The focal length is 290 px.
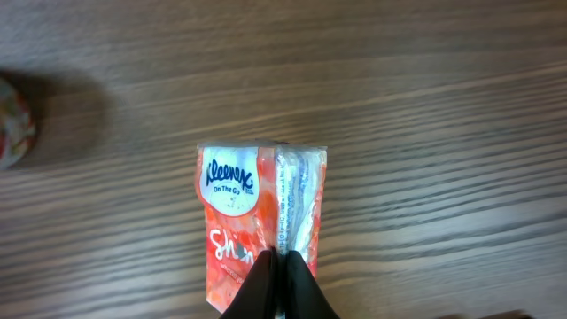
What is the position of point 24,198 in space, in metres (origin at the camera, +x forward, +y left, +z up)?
(0.199, 0.179, -0.028)

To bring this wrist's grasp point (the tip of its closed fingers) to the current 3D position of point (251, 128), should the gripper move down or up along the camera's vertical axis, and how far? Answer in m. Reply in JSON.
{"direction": "up", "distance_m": 0.056}

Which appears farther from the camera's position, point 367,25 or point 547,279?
point 547,279

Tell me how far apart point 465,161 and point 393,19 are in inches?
4.77

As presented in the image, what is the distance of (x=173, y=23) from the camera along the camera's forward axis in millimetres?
179

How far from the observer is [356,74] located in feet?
0.647

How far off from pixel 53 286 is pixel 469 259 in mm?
339

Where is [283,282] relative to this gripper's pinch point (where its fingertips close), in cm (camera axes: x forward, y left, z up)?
(-1.1, -0.1, -0.1)

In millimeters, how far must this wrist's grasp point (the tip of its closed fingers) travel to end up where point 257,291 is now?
30

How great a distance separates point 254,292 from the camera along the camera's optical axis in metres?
0.065

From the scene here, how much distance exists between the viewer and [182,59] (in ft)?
0.607

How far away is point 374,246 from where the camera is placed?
0.768ft

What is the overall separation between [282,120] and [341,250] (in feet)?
0.380

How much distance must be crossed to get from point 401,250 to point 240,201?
18.8 centimetres

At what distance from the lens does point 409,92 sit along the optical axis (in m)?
0.204

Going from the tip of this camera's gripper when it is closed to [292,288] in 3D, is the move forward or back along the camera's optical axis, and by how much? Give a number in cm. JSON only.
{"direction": "back", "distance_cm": 2.7}

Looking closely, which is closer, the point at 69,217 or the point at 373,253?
the point at 69,217

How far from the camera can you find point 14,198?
19.8 centimetres

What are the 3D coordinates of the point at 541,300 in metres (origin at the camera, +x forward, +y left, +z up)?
(0.265, -0.243, -0.132)

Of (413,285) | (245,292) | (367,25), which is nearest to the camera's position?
(245,292)

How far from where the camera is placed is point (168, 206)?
0.687 feet

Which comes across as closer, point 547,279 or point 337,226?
point 337,226

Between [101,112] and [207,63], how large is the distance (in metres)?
0.078

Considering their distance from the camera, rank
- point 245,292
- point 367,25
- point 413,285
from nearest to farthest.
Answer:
1. point 245,292
2. point 367,25
3. point 413,285

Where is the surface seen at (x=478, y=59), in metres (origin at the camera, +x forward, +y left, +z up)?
(0.202, -0.141, 0.071)

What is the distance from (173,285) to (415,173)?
209mm

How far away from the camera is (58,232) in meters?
0.207
